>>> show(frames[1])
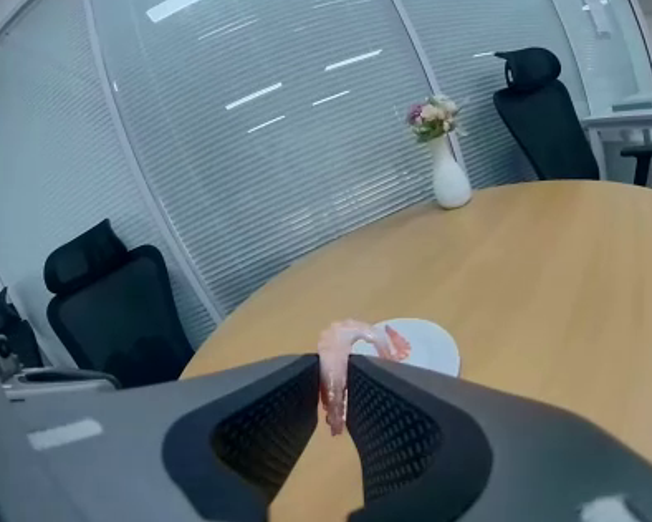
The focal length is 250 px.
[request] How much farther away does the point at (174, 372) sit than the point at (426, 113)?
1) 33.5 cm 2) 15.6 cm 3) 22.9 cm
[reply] 3)
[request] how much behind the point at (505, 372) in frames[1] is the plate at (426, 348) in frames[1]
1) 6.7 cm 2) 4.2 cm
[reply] 1)
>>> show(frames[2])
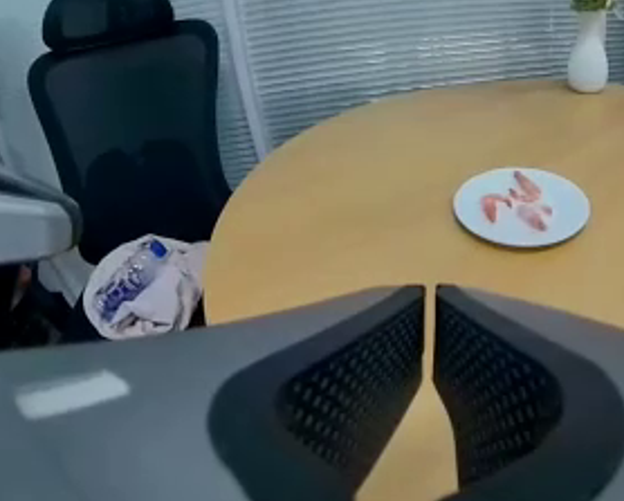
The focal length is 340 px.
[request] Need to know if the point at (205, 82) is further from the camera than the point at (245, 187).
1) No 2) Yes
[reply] 2)
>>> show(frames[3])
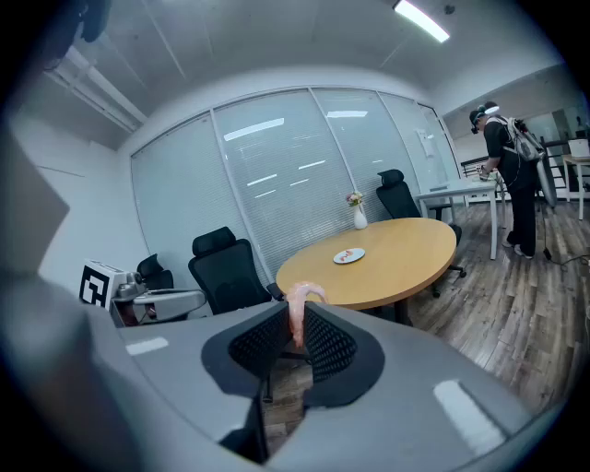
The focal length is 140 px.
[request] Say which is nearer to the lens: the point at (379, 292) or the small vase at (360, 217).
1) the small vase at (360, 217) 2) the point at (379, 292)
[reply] 2)
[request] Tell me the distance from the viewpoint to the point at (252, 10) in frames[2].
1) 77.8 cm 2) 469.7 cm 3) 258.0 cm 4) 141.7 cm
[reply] 1)
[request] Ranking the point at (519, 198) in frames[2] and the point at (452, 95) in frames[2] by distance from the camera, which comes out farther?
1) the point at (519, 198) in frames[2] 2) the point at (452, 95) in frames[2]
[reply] 2)
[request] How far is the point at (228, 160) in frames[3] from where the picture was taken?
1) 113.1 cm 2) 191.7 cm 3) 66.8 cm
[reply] 1)
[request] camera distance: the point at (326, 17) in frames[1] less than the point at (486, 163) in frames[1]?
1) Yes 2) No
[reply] 1)
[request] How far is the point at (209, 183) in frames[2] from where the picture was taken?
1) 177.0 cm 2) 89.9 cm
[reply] 2)
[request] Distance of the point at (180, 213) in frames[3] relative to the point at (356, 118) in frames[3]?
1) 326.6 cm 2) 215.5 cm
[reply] 2)
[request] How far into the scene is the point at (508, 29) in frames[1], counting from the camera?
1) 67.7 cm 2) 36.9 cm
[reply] 1)
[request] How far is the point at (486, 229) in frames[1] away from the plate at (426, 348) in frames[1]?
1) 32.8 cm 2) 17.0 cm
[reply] 1)
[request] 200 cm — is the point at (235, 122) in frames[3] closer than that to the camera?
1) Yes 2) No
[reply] 1)
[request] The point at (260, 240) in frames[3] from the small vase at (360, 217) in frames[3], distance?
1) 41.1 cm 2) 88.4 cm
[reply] 2)
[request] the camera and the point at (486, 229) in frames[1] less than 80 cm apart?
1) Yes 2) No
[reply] 1)
